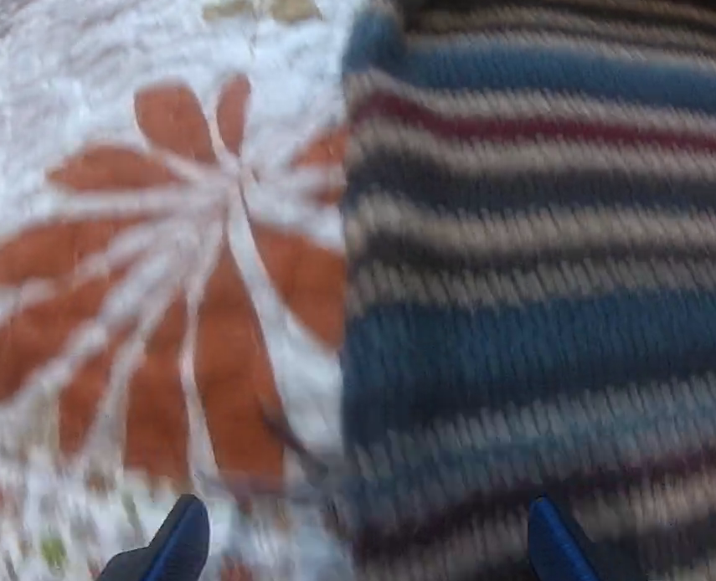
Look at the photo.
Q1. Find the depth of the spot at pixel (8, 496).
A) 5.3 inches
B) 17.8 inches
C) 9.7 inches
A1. A) 5.3 inches

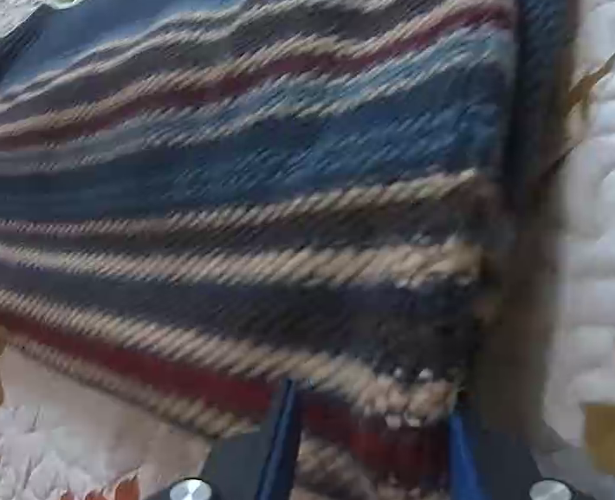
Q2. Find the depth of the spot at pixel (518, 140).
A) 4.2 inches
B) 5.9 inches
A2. B) 5.9 inches

